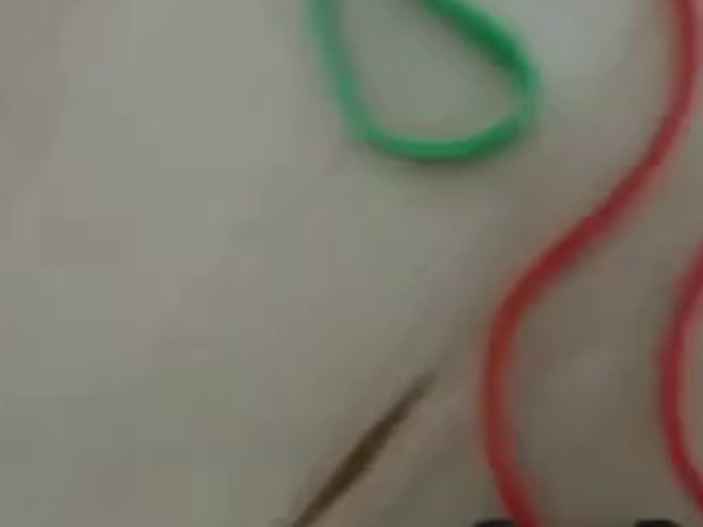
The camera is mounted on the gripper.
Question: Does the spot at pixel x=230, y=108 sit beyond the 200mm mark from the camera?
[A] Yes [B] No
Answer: [B]

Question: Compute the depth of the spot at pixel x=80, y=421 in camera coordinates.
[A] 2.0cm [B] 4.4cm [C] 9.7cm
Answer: [C]

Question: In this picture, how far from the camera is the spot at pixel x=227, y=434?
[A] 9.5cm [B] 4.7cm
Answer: [A]

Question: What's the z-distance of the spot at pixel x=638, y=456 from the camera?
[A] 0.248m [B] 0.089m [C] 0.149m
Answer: [B]

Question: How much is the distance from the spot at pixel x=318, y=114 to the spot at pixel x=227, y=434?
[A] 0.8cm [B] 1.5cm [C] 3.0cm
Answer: [C]

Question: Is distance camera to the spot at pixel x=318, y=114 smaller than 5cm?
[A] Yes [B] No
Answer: [B]

